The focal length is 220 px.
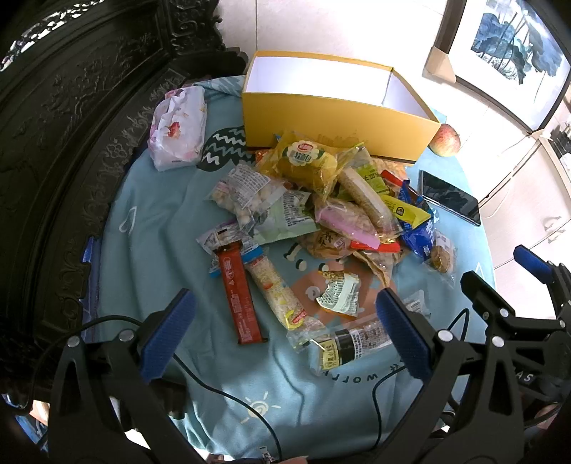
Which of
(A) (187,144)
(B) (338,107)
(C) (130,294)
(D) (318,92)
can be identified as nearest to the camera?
(C) (130,294)

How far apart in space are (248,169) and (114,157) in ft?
0.74

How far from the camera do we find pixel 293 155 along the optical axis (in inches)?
9.72

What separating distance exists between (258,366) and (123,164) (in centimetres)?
34.4

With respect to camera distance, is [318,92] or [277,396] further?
[318,92]

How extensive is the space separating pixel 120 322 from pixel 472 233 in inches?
23.43

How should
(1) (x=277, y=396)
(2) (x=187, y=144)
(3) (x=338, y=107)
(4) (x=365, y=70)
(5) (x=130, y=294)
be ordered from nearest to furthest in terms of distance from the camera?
(1) (x=277, y=396)
(5) (x=130, y=294)
(3) (x=338, y=107)
(2) (x=187, y=144)
(4) (x=365, y=70)

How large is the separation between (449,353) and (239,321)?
20.8cm

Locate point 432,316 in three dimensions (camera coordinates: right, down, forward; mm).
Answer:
(208, 124, 241)

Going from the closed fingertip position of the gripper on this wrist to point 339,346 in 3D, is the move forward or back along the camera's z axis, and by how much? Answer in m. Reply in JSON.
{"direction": "forward", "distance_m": 0.070}

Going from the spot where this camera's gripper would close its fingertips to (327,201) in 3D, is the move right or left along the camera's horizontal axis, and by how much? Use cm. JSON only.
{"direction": "right", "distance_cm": 4.5}

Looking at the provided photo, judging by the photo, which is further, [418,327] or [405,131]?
[405,131]

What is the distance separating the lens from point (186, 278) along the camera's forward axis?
0.25 metres

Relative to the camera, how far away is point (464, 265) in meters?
0.28

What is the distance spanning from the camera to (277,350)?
222 mm

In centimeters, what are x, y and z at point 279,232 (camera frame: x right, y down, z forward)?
(-0.6, 0.4, 26.3)

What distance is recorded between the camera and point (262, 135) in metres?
0.31

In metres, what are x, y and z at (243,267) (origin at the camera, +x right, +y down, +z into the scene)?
(-0.046, 0.042, 0.237)

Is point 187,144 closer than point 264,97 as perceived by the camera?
No

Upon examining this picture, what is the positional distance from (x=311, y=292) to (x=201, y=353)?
152mm

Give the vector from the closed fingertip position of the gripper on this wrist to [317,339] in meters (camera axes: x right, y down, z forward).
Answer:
(0.034, 0.083, 0.081)

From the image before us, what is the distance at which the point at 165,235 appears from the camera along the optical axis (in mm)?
273

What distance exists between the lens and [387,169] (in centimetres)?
32.3

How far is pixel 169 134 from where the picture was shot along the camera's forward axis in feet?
0.98

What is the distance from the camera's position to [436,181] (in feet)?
1.15

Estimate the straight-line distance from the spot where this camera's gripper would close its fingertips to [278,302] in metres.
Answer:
0.11

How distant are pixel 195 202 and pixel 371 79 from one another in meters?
0.47
